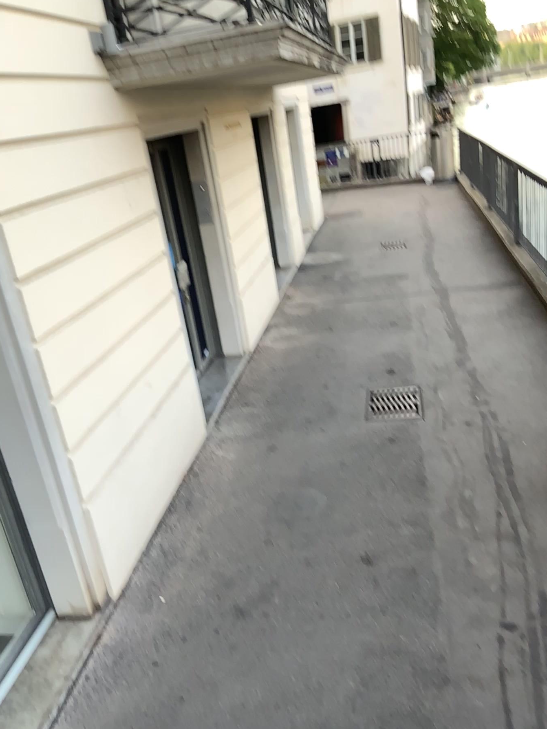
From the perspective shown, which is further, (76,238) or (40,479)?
(76,238)

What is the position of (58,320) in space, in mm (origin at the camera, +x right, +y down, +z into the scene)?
(-1000, -202, 3037)

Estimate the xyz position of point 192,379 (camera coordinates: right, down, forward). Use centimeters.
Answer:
(-60, 11, 490)

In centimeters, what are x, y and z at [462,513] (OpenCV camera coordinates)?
(102, 81, 356)

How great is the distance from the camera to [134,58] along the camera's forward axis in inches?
144

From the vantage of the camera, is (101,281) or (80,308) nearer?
(80,308)

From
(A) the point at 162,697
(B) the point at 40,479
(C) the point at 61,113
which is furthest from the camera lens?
(C) the point at 61,113

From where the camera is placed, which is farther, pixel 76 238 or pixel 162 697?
pixel 76 238

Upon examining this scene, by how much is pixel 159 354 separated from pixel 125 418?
2.23ft

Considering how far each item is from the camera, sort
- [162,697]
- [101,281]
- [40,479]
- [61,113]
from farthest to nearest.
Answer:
[101,281] > [61,113] > [40,479] > [162,697]

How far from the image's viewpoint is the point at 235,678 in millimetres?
2746

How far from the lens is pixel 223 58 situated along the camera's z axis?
12.0 ft

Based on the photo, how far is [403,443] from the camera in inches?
172

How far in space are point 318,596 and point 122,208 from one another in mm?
2392

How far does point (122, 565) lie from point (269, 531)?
0.81 m

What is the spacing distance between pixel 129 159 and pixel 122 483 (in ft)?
6.30

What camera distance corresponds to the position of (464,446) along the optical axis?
13.8 feet

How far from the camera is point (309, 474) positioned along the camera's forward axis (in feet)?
13.7

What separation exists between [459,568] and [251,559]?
41.5 inches

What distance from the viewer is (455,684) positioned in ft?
8.43

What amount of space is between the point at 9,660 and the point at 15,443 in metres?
1.03

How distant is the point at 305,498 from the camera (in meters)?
3.93

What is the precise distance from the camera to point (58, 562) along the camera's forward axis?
10.2 feet
